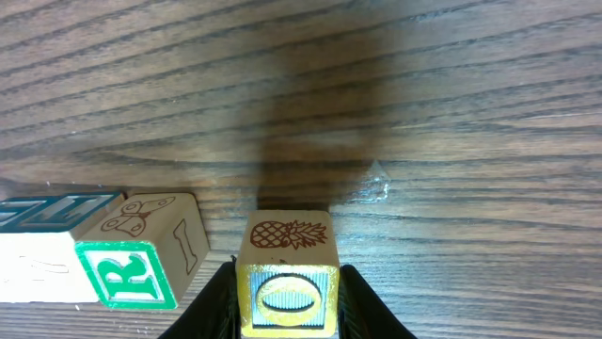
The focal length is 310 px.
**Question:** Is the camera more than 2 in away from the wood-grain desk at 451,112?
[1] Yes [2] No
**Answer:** 1

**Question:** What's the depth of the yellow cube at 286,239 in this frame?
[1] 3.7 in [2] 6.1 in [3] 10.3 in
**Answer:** 1

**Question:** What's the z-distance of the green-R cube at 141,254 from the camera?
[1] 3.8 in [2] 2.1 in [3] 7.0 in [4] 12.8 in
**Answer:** 1

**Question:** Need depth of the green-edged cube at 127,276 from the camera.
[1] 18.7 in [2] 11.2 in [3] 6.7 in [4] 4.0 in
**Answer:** 4

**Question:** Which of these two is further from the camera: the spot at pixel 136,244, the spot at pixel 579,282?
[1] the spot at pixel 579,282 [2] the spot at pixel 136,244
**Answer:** 1

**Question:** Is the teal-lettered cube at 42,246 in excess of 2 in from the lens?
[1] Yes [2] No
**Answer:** 1

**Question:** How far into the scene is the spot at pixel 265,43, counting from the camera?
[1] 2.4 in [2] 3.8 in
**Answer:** 2

